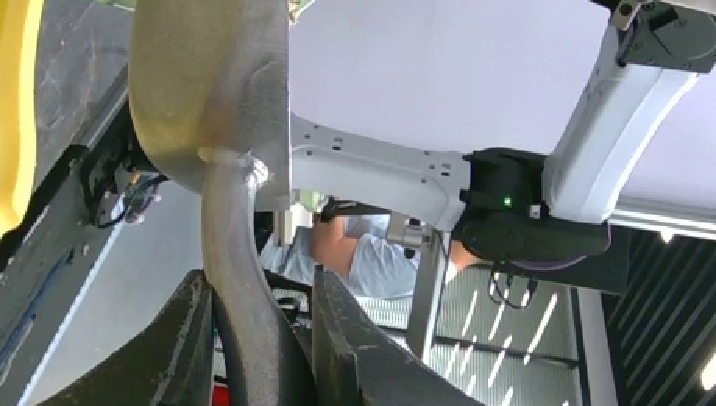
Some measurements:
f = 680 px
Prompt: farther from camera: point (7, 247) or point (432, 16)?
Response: point (432, 16)

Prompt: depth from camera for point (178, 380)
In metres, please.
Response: 0.084

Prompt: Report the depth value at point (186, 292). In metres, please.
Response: 0.119

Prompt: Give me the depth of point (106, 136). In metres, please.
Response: 0.614

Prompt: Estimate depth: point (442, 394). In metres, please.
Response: 0.082

